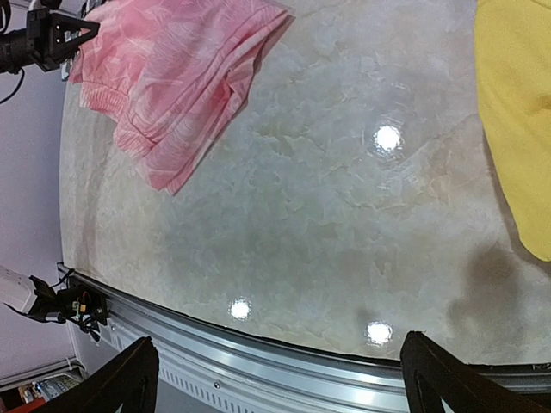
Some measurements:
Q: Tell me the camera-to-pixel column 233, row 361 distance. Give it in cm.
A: 32.2
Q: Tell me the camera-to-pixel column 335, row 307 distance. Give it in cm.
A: 25.7
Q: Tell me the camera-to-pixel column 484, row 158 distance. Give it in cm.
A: 18.9
